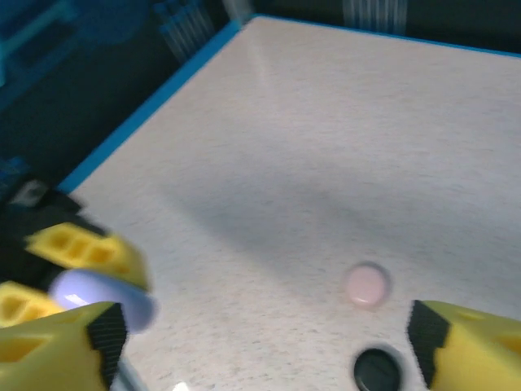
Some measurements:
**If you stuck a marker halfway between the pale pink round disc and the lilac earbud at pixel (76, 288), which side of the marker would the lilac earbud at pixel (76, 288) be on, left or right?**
left

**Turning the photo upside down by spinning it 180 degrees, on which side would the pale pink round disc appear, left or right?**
left

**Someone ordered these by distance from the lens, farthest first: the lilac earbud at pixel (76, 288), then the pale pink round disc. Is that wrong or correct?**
wrong

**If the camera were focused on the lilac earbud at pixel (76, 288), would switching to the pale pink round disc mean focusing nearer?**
no

